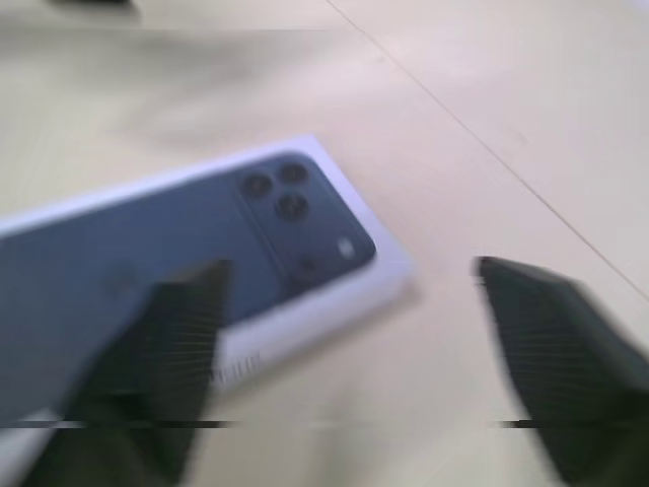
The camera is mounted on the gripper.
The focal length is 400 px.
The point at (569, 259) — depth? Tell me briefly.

Roughly 8.2 inches.

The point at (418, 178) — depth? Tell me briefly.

Roughly 9.0 inches.

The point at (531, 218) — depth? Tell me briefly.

Roughly 8.7 inches.

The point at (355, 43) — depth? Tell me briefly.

Roughly 12.2 inches.

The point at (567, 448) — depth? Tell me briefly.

Roughly 2.7 inches.

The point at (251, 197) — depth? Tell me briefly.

Roughly 6.8 inches.

